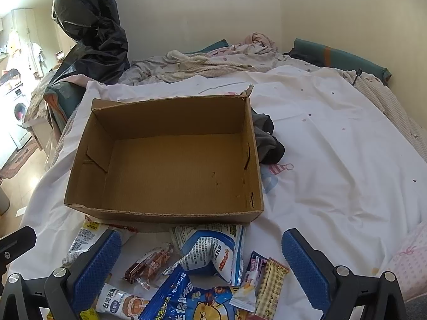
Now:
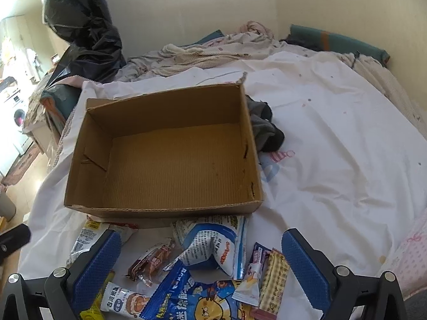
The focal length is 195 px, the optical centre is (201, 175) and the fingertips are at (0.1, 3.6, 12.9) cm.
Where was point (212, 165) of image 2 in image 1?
[212, 174]
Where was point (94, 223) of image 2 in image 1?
[92, 224]
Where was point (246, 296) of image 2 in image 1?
[243, 302]
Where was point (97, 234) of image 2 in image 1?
[96, 235]
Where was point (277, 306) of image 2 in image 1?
[272, 313]
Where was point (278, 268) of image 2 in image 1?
[274, 276]
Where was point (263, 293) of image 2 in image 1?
[259, 300]
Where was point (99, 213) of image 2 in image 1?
[98, 214]
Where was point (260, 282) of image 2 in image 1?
[256, 290]
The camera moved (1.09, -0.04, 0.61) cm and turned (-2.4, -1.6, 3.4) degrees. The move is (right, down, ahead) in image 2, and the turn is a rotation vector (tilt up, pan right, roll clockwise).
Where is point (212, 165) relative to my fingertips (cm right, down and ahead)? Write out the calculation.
Match in image 1: (212, 174)
Lens distortion: small
Corrected for the turn = (212, 174) rotated by (2.4, 1.6, -3.4) degrees = (217, 165)
Disparity in x = 217 - 212 = 5 px, too small to triangulate
Depth by eye ≈ 33.5 cm
Right of the camera = (x - centre x) · depth / focal length = (212 - 201) · 33.5 / 195 = 1.9 cm
Down from the camera = (y - centre y) · depth / focal length = (165 - 175) · 33.5 / 195 = -1.7 cm
Offset = (right, down, depth) - fingertips = (1.9, -1.7, 33.5) - (0.1, 3.6, 12.9) = (1.8, -5.3, 20.6) cm
Between the fingers? no
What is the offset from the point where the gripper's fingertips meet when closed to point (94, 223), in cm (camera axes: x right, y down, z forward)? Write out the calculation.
Match in image 1: (92, 224)
Lens distortion: too large to triangulate
Depth by eye ≈ 26.9 cm
Right of the camera ≈ -17.1 cm
Down from the camera ≈ 7.6 cm
Offset = (right, down, depth) - fingertips = (-17.1, 7.6, 26.9) - (0.1, 3.6, 12.9) = (-17.2, 4.0, 14.0) cm
Between the fingers? no
